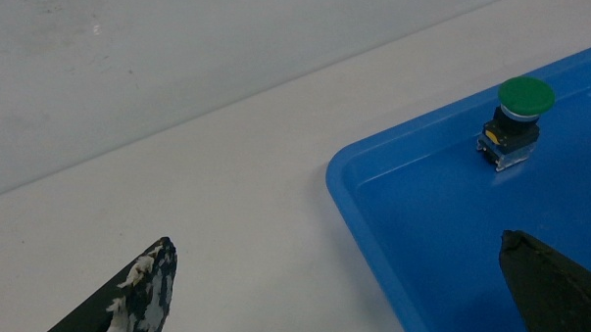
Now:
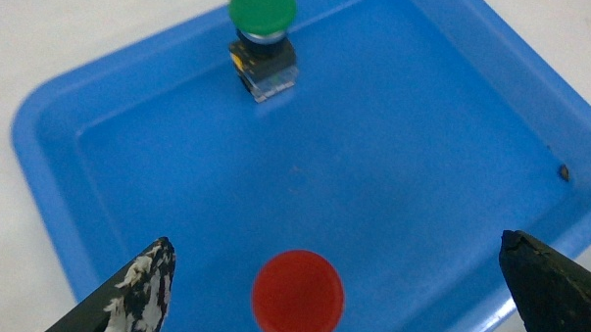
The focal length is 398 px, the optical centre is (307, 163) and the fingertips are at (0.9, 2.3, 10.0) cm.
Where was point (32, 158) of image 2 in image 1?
[342, 197]
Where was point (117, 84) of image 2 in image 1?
[388, 152]
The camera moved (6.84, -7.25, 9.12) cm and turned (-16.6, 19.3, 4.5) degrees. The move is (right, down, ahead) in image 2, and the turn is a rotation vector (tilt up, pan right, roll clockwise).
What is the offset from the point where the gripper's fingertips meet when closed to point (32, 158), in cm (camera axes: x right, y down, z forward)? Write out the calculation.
Same point in image 1: (342, 197)
Lens distortion: small
With the camera's turn undone = (342, 197) rotated by (16.6, -19.3, -4.5) degrees = (202, 81)
Shift in x = 202 - 32 = 170 px
Pixels from centre = 202 - 307 = -105 px
Depth = (focal length * move right - pixels from centre * move ahead) / shift = (398 * 6.84 - (-105) * 9.12) / 170 = (2722.32 - (-957.6)) / 170 = 3679.92 / 170 = 21.6 cm
Right of the camera: about -15.1 cm
Down from the camera: about -0.3 cm
Offset = (right, down, depth) - fingertips = (-15.1, -0.3, 21.6) - (0.9, 2.3, 10.0) = (-16.0, -2.6, 11.6) cm
Is that point where the fingertips would close? no
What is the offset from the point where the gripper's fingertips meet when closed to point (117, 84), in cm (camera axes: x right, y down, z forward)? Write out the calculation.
Same point in image 1: (388, 152)
Lens distortion: small
With the camera's turn undone = (388, 152) rotated by (16.6, -19.3, -4.5) degrees = (246, 31)
Shift in x = 246 - 117 = 129 px
Pixels from centre = 246 - 307 = -61 px
Depth = (focal length * move right - pixels from centre * move ahead) / shift = (398 * 6.84 - (-61) * 9.12) / 129 = (2722.32 - (-556.32)) / 129 = 3278.64 / 129 = 25.4 cm
Right of the camera = (x - centre x) * depth / focal length = (117 - 307) * 25.4 / 398 = -12.1 cm
Down from the camera = (y - centre y) * depth / focal length = (84 - 163) * 25.4 / 398 = -5.0 cm
Offset = (right, down, depth) - fingertips = (-12.1, -5.0, 25.4) - (0.9, 2.3, 10.0) = (-13.0, -7.3, 15.4) cm
Is that point where the fingertips would close? no
